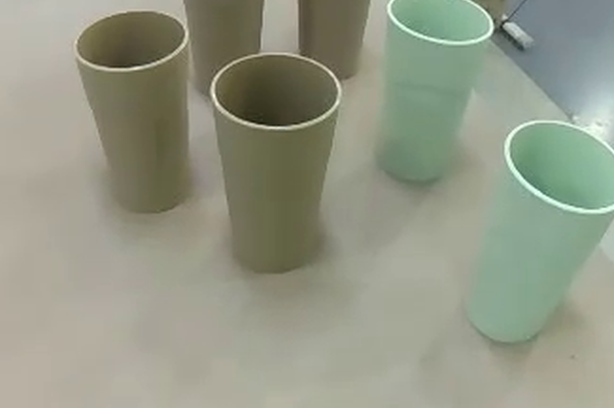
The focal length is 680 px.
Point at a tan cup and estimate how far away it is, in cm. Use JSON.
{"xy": [135, 89], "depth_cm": 46.8}
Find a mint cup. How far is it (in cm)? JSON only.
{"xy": [558, 218], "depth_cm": 38.1}
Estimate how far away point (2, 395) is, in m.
0.475
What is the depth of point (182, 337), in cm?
50.9
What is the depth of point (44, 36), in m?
0.777
